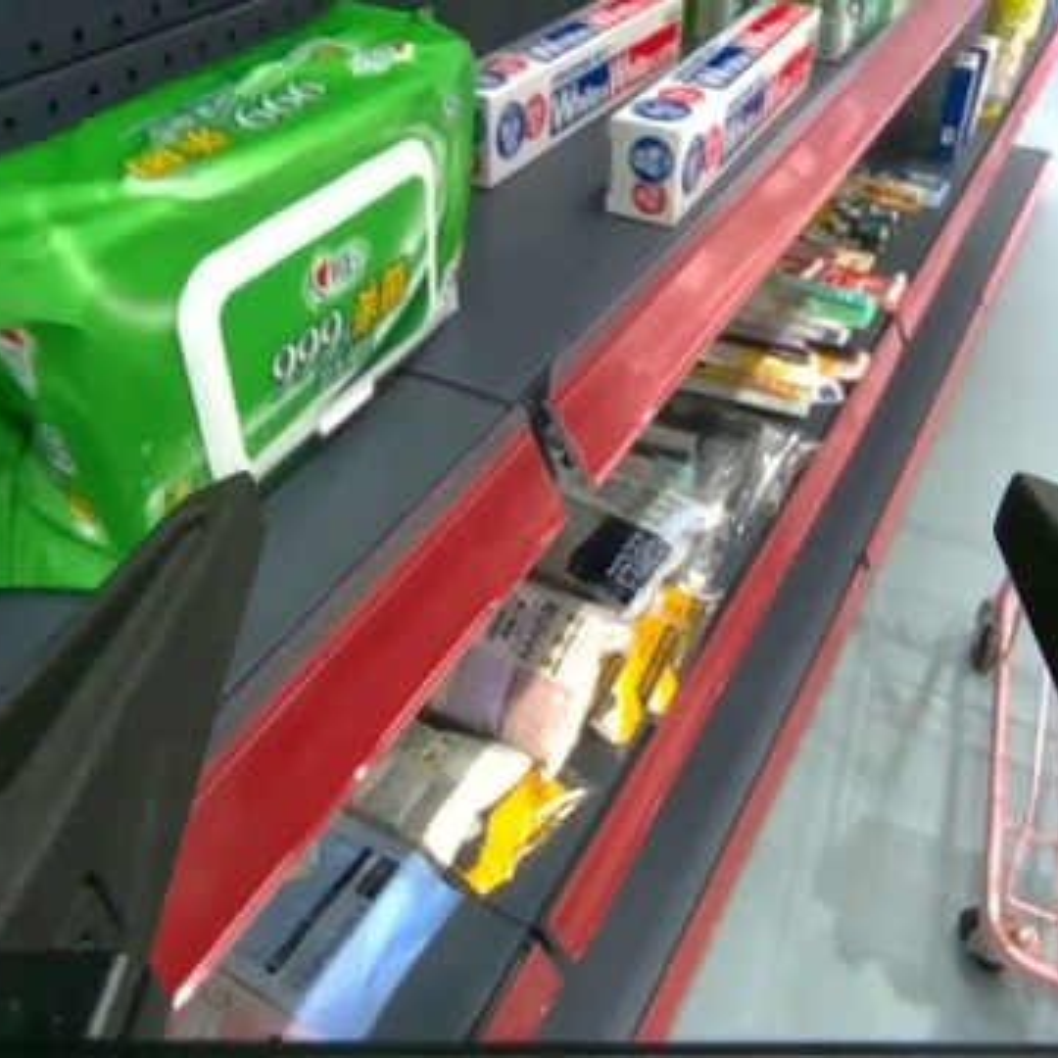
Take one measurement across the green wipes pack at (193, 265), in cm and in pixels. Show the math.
Physical size ≈ 11.1 cm
Opposite edges: (130, 104), (273, 465)
Size in pixels = √((273 − 130)² + (465 − 104)²) = 388 px
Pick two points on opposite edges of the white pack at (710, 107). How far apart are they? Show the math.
Physical size ≈ 5.2 cm
Opposite edges: (673, 72), (747, 143)
Size in pixels = √((747 − 673)² + (143 − 72)²) = 103 px
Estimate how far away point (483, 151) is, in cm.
46.2
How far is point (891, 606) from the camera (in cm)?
147.5
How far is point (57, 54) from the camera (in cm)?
49.3
